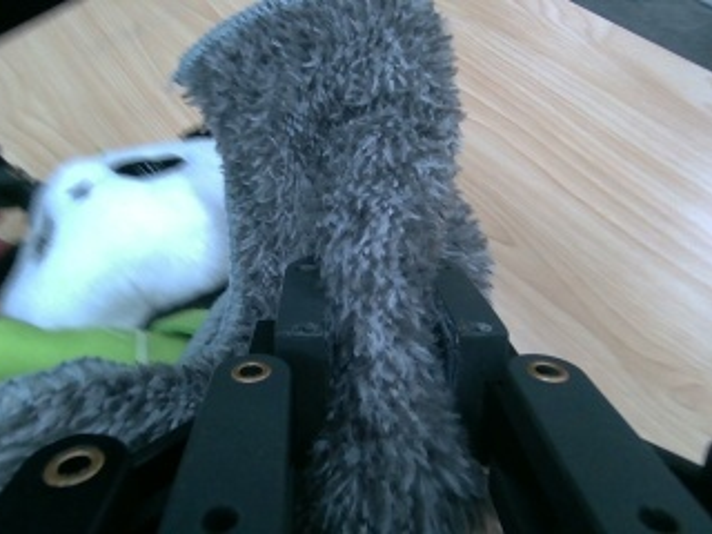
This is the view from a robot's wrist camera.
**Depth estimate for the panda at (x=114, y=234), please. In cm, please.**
The depth of the panda at (x=114, y=234) is 15.9 cm.

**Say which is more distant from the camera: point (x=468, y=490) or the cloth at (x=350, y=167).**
Of point (x=468, y=490) and the cloth at (x=350, y=167), the one sitting further away is the cloth at (x=350, y=167).

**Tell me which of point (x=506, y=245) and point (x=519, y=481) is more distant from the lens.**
Out of point (x=506, y=245) and point (x=519, y=481), the one further from the camera is point (x=506, y=245).

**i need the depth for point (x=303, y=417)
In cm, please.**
In this image, the depth of point (x=303, y=417) is roughly 8.0 cm.

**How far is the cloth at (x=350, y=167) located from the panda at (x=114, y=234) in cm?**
The Euclidean distance from the cloth at (x=350, y=167) to the panda at (x=114, y=234) measures 9.7 cm.

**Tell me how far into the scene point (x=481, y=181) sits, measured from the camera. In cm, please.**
The range from the camera to point (x=481, y=181) is 28.7 cm.

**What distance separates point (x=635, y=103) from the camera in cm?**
Relative to the camera, point (x=635, y=103) sits at a depth of 30.8 cm.

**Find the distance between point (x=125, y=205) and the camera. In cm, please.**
From the viewpoint of this photo, point (x=125, y=205) is 16.2 cm away.

